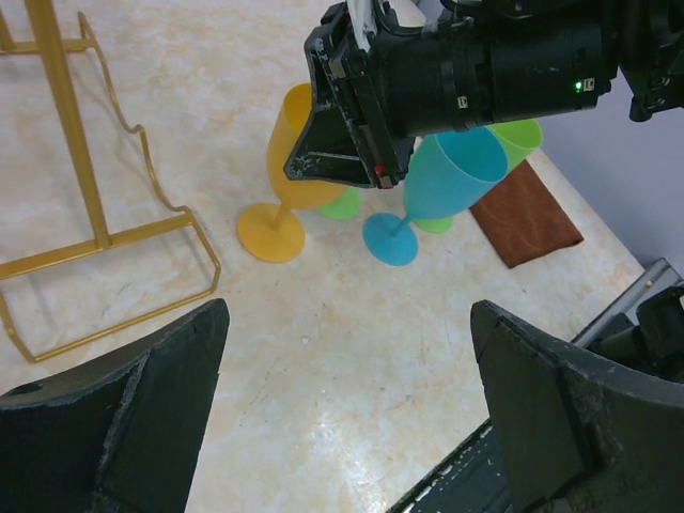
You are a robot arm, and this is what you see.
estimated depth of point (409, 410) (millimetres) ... 409
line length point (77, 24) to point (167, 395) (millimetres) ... 578
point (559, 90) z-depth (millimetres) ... 197
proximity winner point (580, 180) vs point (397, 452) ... point (397, 452)
